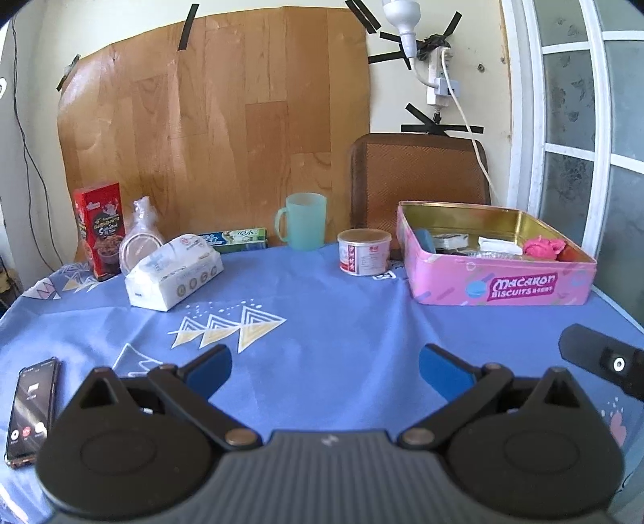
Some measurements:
Operator: What distance is the cream wall seen at (402, 113) from the camera at?
Robot: 60.7 cm
Operator: Camera distance of the counter seen at (322, 306)?
Robot: 39.2 cm
Operator: the depth at the spot at pixel (87, 351)?
Robot: 28.4 cm
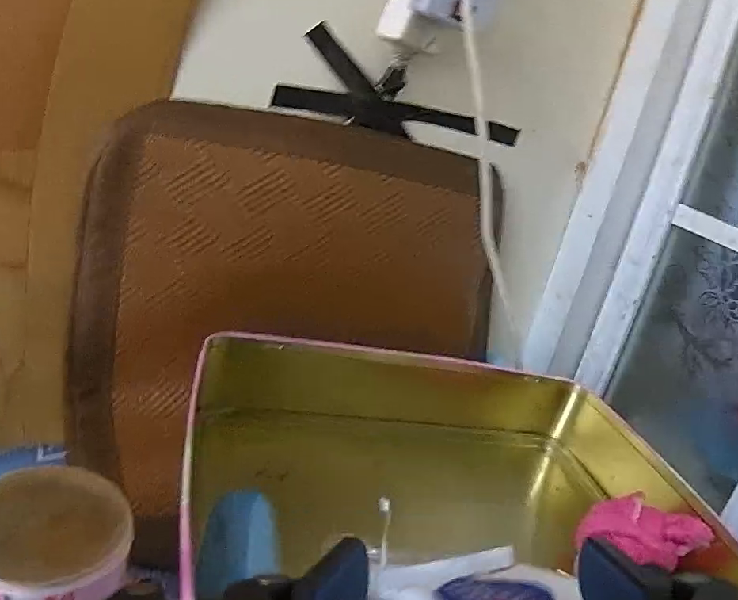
Operator: What distance is the brown lid seen at (45, 542) from the camera at?
Robot: 21.2 cm
Operator: Camera distance of the spot at pixel (260, 388)?
Robot: 41.5 cm
Operator: the depth at the spot at pixel (190, 317)?
Robot: 41.8 cm
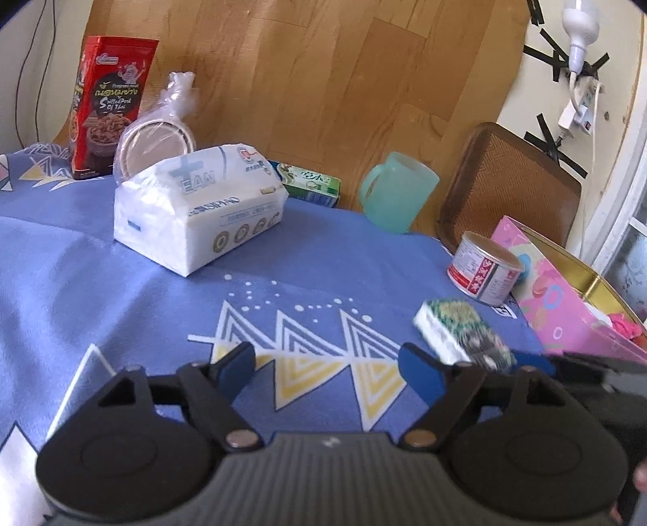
Operator: What distance is the teal mug seen at (398, 192) from the camera at?
Robot: 39.5 cm
Operator: Camera distance of the spot at pixel (197, 64)?
Robot: 35.0 cm
Operator: the depth at the blue tablecloth seen at (121, 291)?
Robot: 16.0 cm
